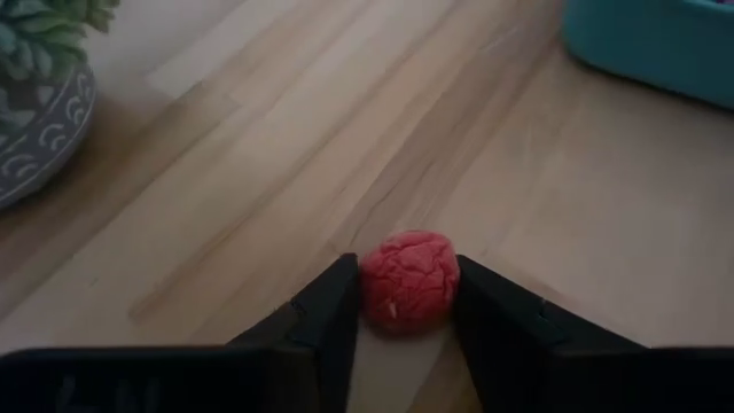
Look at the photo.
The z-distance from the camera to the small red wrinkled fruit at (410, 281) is 9cm.
